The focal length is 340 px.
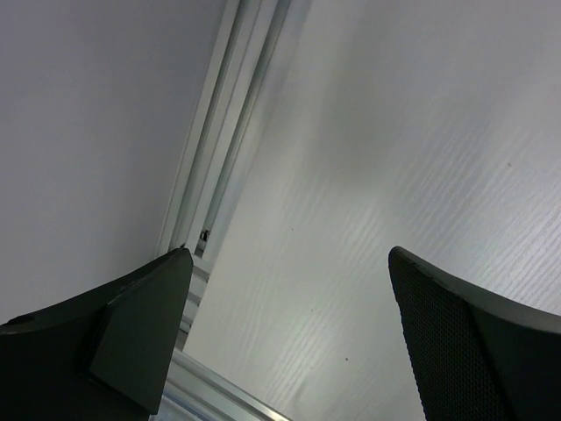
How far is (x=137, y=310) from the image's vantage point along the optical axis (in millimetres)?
99

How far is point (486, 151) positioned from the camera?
7.08 inches

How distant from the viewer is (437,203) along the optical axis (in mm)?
197

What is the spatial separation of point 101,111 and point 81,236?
88 millimetres

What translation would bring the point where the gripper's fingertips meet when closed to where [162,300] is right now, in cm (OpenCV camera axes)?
(-4.3, 1.2, -3.1)

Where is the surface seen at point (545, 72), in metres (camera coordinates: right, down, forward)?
(0.124, -0.066, 0.161)

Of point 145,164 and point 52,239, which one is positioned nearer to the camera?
point 52,239

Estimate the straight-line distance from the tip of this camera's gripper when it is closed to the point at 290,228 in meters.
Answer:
0.086

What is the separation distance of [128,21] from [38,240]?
0.437ft

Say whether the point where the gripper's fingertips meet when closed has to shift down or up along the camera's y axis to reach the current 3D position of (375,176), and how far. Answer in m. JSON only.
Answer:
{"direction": "up", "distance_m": 0.040}

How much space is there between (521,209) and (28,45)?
24.7 cm

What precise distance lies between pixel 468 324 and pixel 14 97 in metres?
0.187

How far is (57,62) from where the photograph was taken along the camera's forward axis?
6.02 inches

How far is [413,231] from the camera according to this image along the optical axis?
0.680ft

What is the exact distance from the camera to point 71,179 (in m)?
0.195

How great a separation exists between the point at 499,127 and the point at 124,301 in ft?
0.614

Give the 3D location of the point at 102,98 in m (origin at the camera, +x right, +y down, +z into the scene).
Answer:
(-0.099, -0.061, 0.185)

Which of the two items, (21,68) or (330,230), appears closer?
(21,68)

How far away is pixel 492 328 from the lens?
73 mm

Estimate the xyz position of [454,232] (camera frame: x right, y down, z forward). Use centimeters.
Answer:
(9.9, 1.3, 19.9)

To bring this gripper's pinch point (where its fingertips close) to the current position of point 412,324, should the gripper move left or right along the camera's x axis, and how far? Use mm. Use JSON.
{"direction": "right", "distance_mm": 44}

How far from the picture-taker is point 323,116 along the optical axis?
0.664 ft

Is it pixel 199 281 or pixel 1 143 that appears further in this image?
pixel 199 281

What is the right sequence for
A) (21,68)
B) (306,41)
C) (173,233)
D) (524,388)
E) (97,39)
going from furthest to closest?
(173,233)
(306,41)
(97,39)
(21,68)
(524,388)

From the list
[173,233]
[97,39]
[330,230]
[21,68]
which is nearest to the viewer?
[21,68]

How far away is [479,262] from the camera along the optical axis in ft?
0.657

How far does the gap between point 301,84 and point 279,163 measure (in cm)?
5.0
